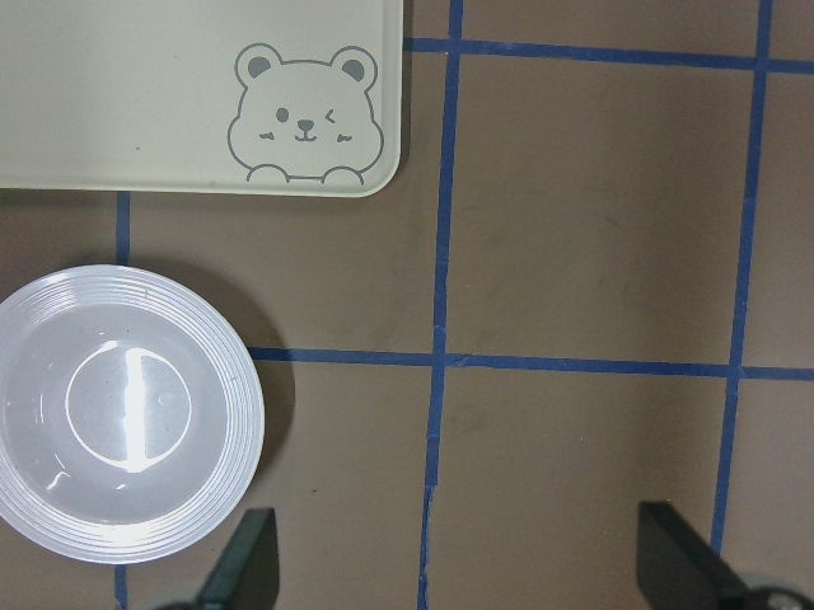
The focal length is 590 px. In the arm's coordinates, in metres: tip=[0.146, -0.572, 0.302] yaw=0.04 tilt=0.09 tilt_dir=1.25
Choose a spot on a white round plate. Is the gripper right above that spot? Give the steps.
White round plate: pixel (121, 411)
Where the gripper would land: (414, 367)
Offset right in the picture: about -0.228 m
Offset up in the picture: about -0.027 m
Picture right, in the arm's axes = (cos(yaw), sin(yaw)) = (cos(0.04), sin(0.04)) = (0.999, 0.040)
Picture up, in the arm's axes = (-sin(yaw), cos(yaw)) = (-0.040, 0.999)
Move = offset right * picture right + offset up * picture up = -0.228 * (0.999, 0.040) + (-0.027) * (-0.040, 0.999) = (-0.227, -0.036) m
Goal = tip + move = (0.146, -0.572) + (-0.227, -0.036) = (-0.081, -0.608) m
Length of the move = sqrt((-0.227)^2 + (-0.036)^2) = 0.230 m
Lined up (within 0.02 m)? 0.230 >= 0.02, so no
